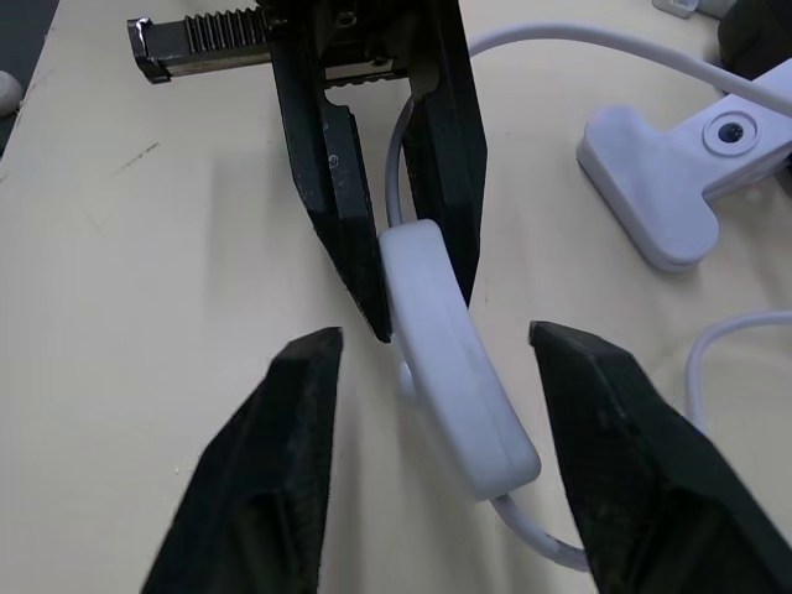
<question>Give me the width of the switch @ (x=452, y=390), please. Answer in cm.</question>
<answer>About 1.8 centimetres</answer>
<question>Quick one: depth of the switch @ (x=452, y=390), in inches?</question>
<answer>About 3.4 inches</answer>
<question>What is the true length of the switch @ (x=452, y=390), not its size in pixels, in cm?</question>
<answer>About 5.5 centimetres</answer>
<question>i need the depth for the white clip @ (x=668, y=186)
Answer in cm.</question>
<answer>About 19.4 centimetres</answer>
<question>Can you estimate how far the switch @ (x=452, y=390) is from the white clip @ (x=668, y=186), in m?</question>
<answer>About 0.160 metres</answer>
